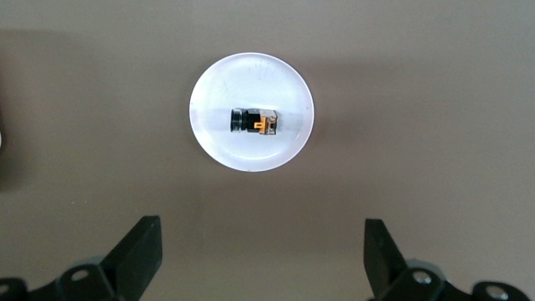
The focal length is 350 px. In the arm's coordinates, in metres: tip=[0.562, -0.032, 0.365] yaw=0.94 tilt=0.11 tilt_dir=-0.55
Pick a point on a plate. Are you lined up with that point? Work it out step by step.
Plate: at (244, 81)
Spot straight below the gripper: (276, 85)
Gap right in the image ≈ -0.048 m
Gap up in the image ≈ 0.007 m
Image right, in the arm's axes = (cos(yaw), sin(yaw)) = (cos(0.94), sin(0.94)) = (0.590, 0.808)
Image up, in the arm's axes = (-sin(yaw), cos(yaw)) = (-0.808, 0.590)
Move = gap right * image right + gap up * image up = -0.048 * (0.590, 0.808) + 0.007 * (-0.808, 0.590) = (-0.034, -0.035) m
Goal = tip + move = (0.562, -0.032) + (-0.034, -0.035) = (0.528, -0.067) m
Distance to move = sqrt((-0.034)^2 + (-0.035)^2) = 0.049 m
Lined up (within 0.02 m)? 0.049 >= 0.02, so no
